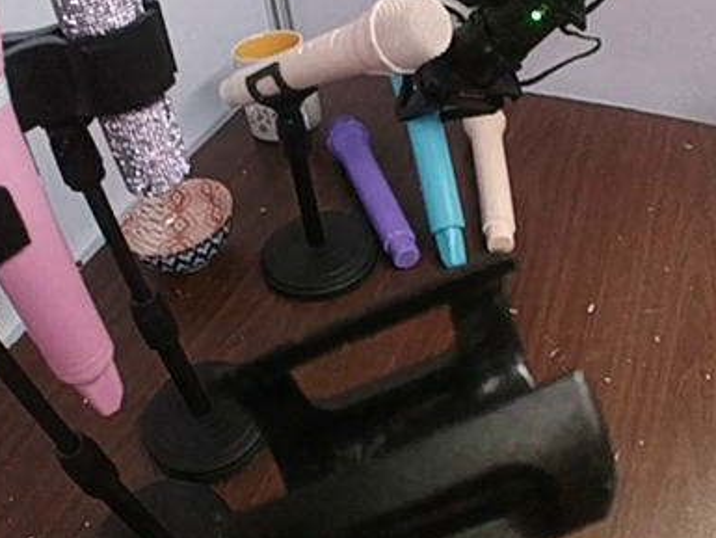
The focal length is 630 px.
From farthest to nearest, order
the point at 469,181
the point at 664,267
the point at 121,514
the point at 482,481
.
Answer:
the point at 469,181 → the point at 664,267 → the point at 121,514 → the point at 482,481

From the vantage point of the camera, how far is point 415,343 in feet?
1.690

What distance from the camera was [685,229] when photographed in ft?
1.876

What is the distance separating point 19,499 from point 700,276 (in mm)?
633

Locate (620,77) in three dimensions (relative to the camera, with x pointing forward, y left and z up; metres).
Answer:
(0.793, -0.363, 0.268)

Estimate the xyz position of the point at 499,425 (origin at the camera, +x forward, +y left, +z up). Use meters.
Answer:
(0.070, -0.016, -0.018)

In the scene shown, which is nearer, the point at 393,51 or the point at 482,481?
the point at 482,481

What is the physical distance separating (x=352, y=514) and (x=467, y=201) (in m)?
0.592

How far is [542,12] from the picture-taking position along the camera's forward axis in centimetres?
43.1

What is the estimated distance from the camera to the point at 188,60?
0.791 meters

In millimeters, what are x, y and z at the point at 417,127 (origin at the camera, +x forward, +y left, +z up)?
(567, -55, 130)

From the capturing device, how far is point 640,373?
0.461 m

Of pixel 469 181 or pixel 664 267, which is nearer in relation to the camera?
pixel 664 267

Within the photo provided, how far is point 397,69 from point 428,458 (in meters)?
0.333

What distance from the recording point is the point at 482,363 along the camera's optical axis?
9.6cm

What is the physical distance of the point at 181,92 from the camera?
794mm

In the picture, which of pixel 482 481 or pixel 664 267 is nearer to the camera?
pixel 482 481

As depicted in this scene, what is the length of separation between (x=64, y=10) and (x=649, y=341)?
18.71 inches

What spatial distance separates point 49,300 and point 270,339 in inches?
12.56

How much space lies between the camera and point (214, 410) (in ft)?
1.536

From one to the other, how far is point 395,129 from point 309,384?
0.387 metres

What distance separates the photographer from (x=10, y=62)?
0.248 meters

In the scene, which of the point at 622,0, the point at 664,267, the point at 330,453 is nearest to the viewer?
the point at 330,453
